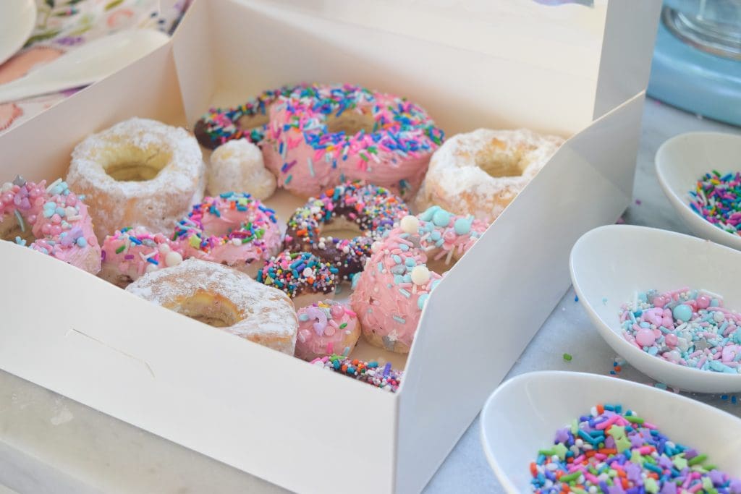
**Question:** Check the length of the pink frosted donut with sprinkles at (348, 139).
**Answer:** 0.092 meters.

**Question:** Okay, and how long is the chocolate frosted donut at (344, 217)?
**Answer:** 0.061 meters.

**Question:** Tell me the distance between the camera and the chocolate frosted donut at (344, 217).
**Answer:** 0.644 meters.

